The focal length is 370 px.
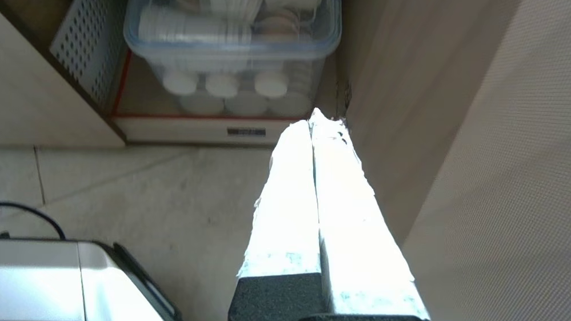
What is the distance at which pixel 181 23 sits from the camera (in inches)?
20.22

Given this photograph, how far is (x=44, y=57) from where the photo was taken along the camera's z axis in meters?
0.441

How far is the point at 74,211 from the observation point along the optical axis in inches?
28.23

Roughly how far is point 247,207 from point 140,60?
14.85 inches

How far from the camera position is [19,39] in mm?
406

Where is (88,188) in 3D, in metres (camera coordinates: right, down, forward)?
(-0.396, 0.057, 0.734)

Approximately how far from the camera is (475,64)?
0.753 feet

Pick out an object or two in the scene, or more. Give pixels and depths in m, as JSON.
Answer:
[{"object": "box", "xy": [234, 17], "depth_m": 0.544}, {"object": "perforated grey basket", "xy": [91, 40], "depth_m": 0.607}]

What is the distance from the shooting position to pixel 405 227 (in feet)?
1.197

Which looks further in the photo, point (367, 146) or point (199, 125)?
point (199, 125)

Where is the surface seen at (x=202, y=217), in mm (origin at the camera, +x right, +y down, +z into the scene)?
(-162, 111, 720)

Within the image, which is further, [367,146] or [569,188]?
[367,146]

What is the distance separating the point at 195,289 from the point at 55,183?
36.2 cm

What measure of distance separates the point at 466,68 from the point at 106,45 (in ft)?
2.088

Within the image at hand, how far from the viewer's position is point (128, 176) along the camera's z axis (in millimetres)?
746

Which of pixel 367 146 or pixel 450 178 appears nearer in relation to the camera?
pixel 450 178

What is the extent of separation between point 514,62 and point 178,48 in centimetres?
42.1

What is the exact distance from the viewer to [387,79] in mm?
389
